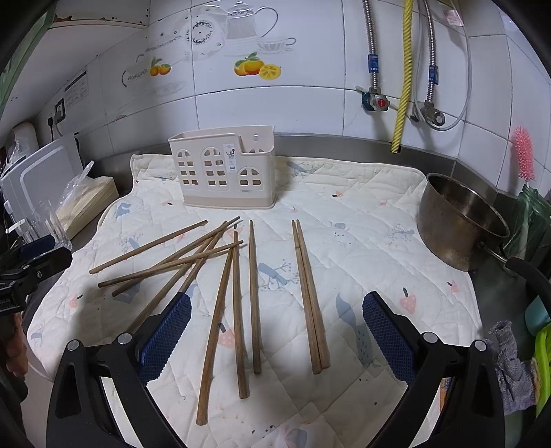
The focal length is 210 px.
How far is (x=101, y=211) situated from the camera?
44.2 centimetres

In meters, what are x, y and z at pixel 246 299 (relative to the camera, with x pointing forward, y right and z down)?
(0.232, -0.032, 0.075)

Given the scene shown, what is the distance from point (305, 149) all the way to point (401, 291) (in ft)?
1.080

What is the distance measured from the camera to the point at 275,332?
0.199 metres

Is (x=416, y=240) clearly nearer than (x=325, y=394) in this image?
No

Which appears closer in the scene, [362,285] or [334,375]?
[334,375]

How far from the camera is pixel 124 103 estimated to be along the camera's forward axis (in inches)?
15.29

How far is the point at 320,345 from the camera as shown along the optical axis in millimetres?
178

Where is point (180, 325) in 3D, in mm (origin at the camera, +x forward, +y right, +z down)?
(90, -46, 45)

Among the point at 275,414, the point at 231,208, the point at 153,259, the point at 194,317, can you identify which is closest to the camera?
the point at 275,414

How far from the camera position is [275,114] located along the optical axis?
1.320 ft

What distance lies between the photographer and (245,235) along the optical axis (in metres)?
0.324

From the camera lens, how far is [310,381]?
0.154 m

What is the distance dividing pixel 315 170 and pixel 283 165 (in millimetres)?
70

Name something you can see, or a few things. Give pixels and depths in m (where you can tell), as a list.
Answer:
- quilted cloth (362,207): 0.383 m
- steel pot (458,224)
- pink brush (523,152)

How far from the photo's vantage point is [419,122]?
0.348 metres

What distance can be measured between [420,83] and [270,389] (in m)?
0.561

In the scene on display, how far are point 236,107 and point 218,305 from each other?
0.400m
